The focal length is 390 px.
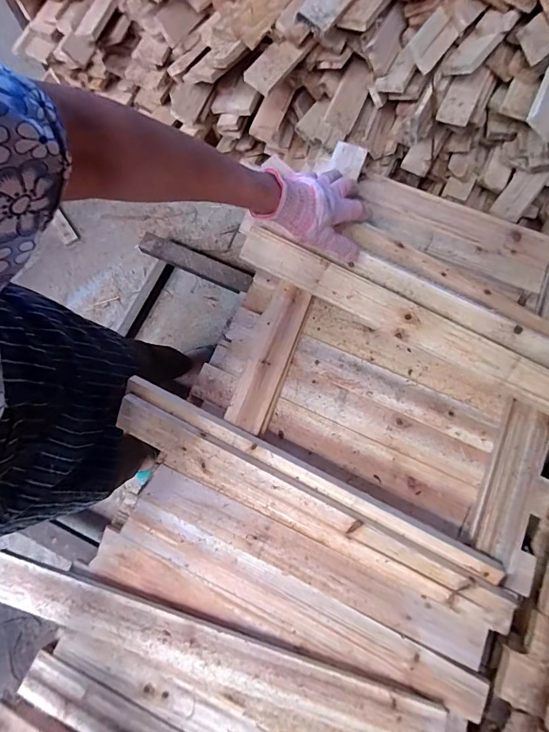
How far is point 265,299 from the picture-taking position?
2.009 ft

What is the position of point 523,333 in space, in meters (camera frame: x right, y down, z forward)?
(0.328, -0.043, 0.514)

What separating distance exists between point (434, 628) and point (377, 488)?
179mm

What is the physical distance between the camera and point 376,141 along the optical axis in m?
0.76

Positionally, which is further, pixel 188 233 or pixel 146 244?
pixel 188 233

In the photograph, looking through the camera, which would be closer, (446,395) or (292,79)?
(446,395)

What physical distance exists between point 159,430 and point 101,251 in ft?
3.47

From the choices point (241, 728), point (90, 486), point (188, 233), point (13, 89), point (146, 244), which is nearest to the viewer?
point (13, 89)

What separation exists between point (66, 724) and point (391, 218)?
0.82 m

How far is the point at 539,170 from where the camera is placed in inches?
27.98

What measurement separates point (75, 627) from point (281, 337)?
0.46 m

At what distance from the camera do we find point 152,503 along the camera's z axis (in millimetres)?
534

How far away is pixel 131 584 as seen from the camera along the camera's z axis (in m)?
0.51

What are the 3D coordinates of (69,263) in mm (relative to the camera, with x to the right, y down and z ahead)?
(-707, -353, 1317)

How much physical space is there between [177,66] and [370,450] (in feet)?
2.71

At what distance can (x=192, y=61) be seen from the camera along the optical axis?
2.468 ft

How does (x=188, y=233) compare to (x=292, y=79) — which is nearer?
(x=292, y=79)

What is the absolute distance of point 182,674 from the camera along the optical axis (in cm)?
47.4

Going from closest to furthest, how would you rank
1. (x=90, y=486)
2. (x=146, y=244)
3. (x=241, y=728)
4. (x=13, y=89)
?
(x=13, y=89)
(x=241, y=728)
(x=90, y=486)
(x=146, y=244)

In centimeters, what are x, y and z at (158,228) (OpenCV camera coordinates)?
(-41.8, -49.4, 137.4)

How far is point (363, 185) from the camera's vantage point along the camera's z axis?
0.64 m

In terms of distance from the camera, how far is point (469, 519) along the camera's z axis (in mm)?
529

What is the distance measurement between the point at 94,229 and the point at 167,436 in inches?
44.56
